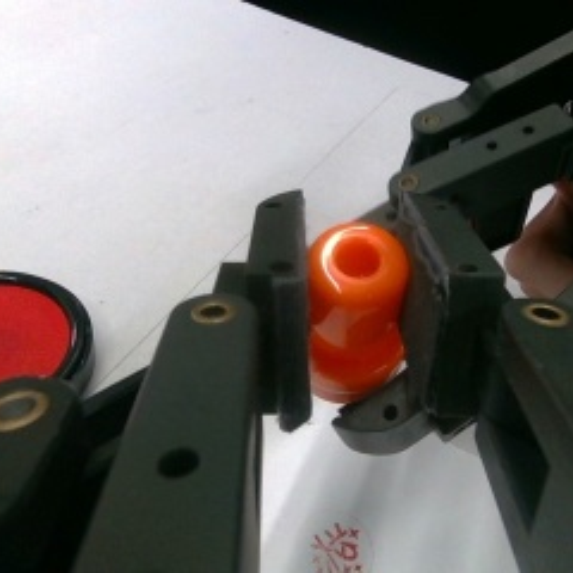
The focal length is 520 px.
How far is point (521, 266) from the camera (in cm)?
16.7
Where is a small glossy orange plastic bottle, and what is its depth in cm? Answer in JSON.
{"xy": [356, 313], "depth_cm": 9.7}
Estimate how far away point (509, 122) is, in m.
0.133
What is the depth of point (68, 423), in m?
0.058
